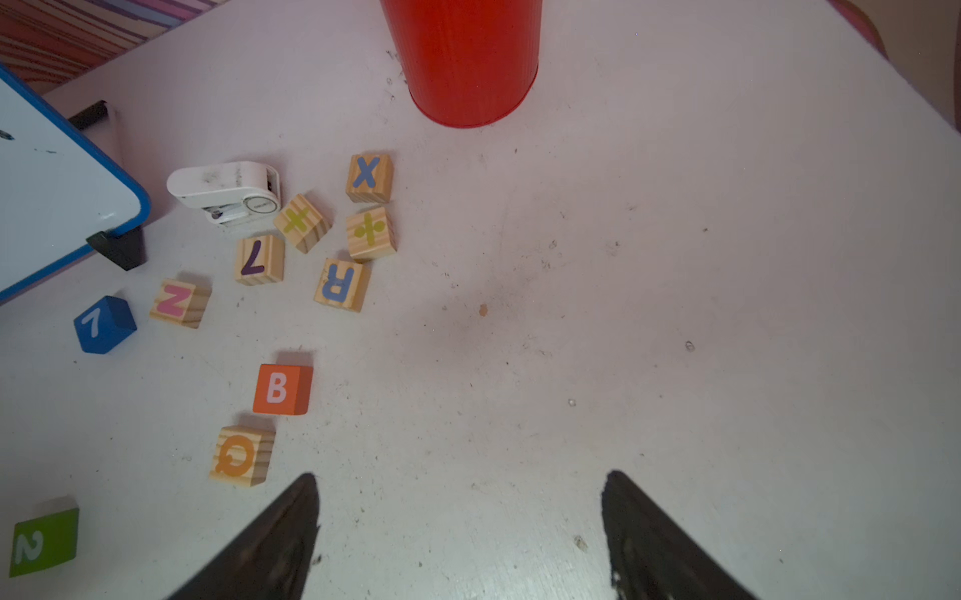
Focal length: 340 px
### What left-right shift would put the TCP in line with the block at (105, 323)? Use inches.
11 in left.

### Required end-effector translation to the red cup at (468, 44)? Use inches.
0 in right / 5 in up / 7 in forward.

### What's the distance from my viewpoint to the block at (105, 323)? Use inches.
About 10 in.

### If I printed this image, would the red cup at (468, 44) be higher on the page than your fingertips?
Yes.

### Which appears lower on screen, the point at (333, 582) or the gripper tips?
The point at (333, 582).

